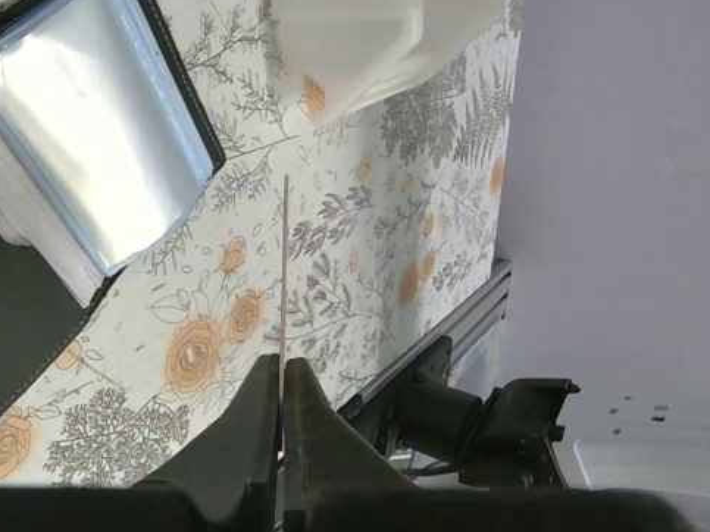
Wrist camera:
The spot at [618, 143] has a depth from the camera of 28 inches.
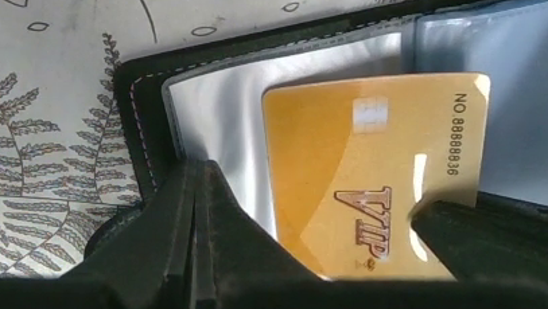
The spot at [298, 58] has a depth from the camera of 5 inches.
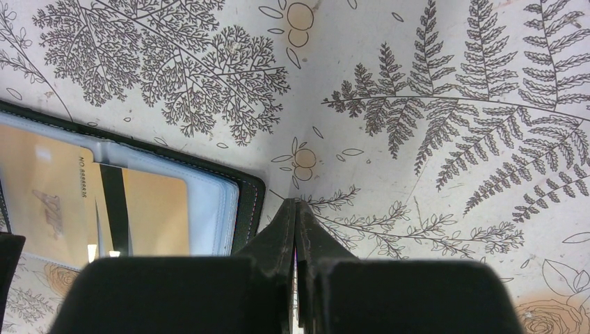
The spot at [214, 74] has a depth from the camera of 5 inches.
